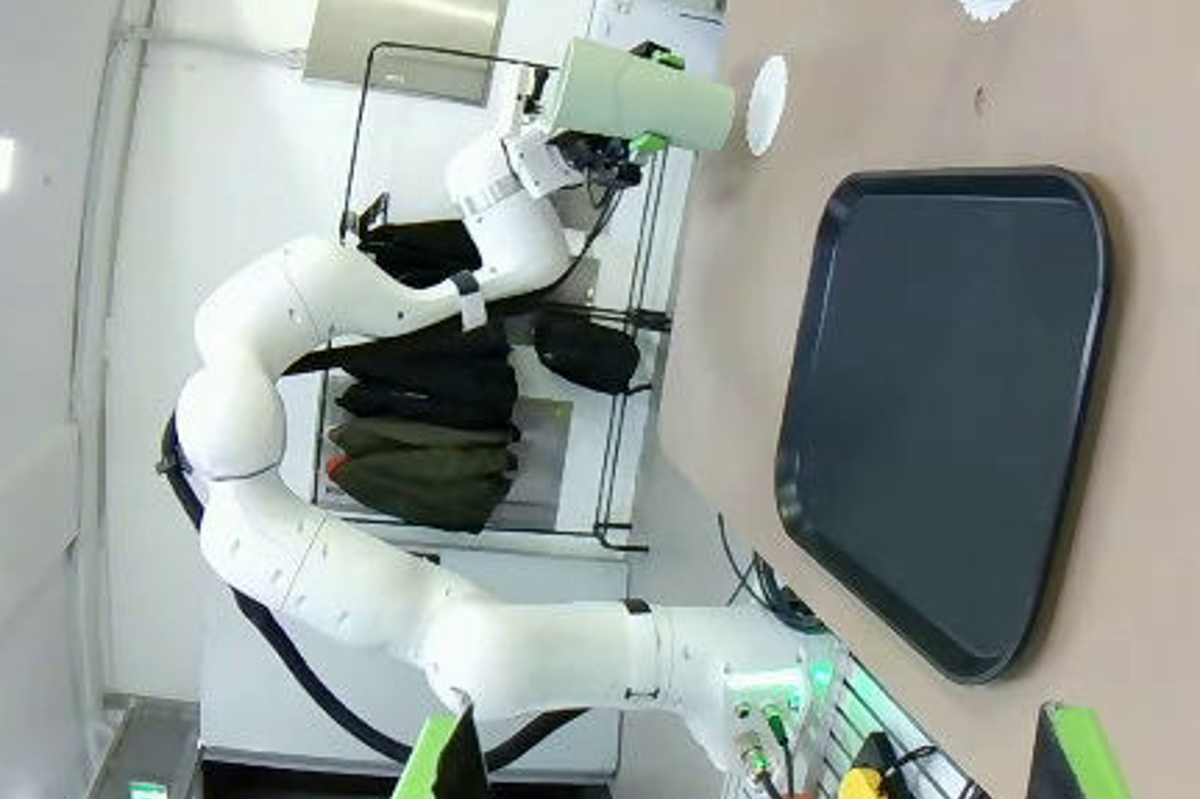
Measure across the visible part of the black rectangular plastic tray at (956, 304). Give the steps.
Real size ≈ 26.5 cm
Edges: (896, 629), (982, 170)
Size in the image = √((982 − 896)² + (629 − 170)²) = 467 px
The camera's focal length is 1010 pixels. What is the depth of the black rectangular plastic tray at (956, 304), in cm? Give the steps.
Distance = focal length × real size / size in the image = 1010 × 26.5 / 467 = 57.3 cm
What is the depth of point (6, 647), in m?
3.168
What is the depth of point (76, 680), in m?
3.957
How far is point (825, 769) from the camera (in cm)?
96.3
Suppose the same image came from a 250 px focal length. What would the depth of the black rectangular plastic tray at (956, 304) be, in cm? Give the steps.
Distance = focal length × real size / size in the image = 250 × 26.5 / 467 = 14.2 cm
